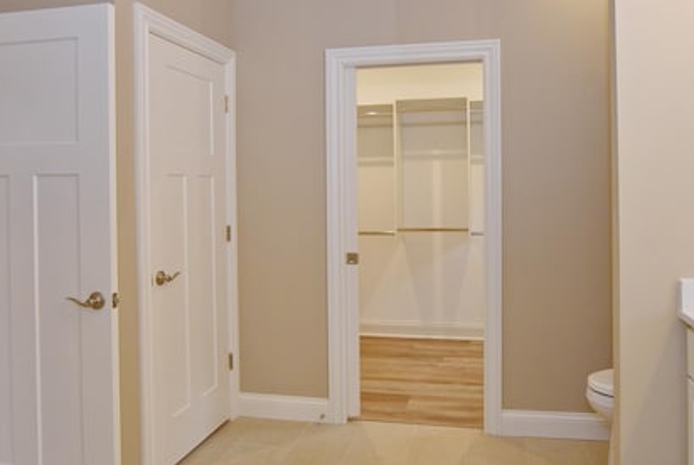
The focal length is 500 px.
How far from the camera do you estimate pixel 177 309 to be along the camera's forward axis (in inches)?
103

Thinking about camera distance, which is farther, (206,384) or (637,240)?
(206,384)

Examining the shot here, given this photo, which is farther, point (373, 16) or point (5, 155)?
point (373, 16)

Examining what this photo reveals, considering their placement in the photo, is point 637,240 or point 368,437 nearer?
point 637,240

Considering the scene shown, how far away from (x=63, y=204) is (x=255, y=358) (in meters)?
1.48

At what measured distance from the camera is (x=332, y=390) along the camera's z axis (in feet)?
9.92

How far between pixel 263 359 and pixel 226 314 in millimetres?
360

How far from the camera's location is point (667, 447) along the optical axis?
1.73 meters

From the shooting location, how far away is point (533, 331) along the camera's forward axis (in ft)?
8.88

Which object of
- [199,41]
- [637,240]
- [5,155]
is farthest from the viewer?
[199,41]

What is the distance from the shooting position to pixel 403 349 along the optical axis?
4.39m

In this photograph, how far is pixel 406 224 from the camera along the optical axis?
460 cm

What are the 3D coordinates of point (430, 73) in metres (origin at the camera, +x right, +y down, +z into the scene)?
(0.75, -1.42, 4.33)

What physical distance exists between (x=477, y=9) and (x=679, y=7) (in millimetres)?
1213

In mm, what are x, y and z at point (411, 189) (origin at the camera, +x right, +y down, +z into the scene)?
(609, -403, 4578)

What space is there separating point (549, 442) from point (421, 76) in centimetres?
304

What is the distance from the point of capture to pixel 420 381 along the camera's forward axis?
12.0ft

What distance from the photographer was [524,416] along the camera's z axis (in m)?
2.75

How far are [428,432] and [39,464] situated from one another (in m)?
1.83

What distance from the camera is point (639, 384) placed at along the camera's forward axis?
1736 mm

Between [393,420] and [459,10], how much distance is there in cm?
238

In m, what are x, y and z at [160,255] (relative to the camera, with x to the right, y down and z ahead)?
(-0.86, 0.10, 2.47)

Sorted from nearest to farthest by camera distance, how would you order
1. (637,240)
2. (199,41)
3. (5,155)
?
(637,240)
(5,155)
(199,41)
